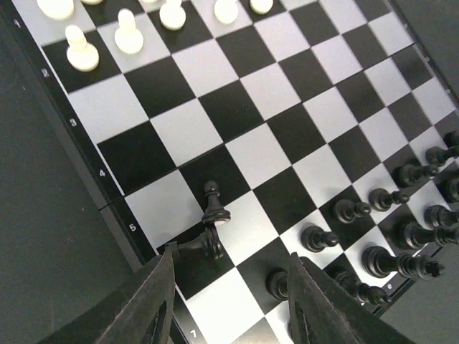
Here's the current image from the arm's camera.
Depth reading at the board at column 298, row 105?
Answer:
187 mm
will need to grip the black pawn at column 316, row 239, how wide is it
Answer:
14 mm
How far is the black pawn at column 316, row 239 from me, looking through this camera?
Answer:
160 mm
